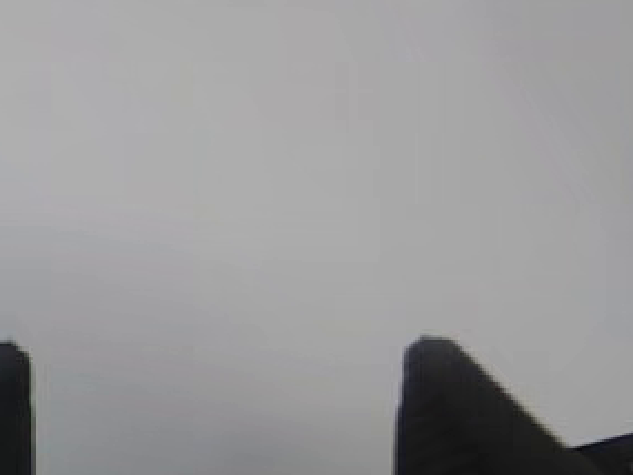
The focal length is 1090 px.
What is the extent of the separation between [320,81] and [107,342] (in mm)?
121

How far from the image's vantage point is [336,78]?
39.7 centimetres

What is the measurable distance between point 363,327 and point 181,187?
0.271ft

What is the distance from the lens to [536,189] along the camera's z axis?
1.358 ft

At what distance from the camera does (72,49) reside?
14.79 inches

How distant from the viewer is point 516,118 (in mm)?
412

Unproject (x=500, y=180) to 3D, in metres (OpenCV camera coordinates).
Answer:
(0.067, -0.021, 0.411)

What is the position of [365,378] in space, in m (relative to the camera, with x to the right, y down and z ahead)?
(0.017, 0.050, 0.402)

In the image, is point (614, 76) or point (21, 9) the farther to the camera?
point (614, 76)

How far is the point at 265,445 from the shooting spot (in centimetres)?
39.5

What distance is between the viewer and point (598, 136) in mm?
419

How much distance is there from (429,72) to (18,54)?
0.490ft

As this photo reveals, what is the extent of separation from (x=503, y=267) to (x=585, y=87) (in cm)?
7.4

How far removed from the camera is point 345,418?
0.40 meters

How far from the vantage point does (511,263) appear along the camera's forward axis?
413 mm

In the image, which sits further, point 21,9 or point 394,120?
point 394,120

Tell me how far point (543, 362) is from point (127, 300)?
0.15m

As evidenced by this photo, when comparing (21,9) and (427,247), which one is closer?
(21,9)

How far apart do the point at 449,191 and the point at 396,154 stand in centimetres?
2.4

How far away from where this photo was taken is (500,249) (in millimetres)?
412

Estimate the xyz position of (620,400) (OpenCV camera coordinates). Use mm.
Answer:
(109, 58, 423)
